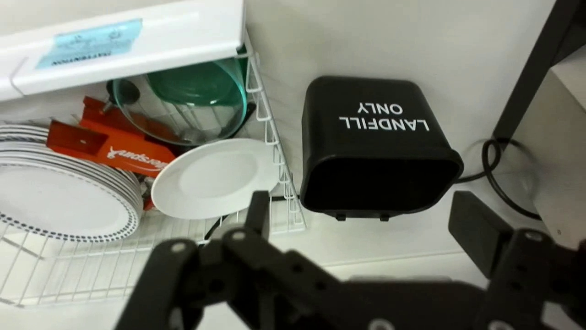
### Measure how far the spot at pixel 572,294 and the bin at 375,140 are from each other.
About 28.6 cm apart.

### Could you check if the bin at 375,140 is closer to the camera than 21 cm?
No

### Report the depth value at the spot at pixel 506,270.
Its depth is about 9.1 cm.

